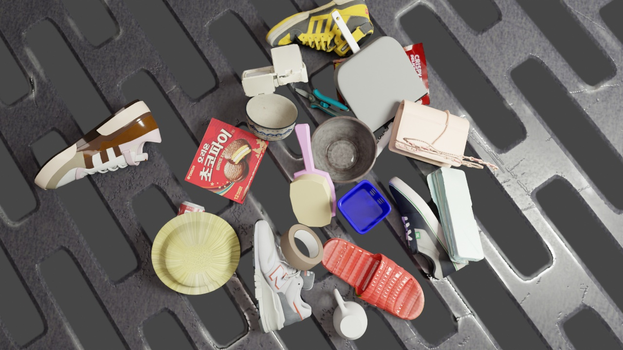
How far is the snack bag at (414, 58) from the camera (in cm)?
99.4
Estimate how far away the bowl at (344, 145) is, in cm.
97.5
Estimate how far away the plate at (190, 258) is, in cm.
94.4
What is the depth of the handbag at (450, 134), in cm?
90.5
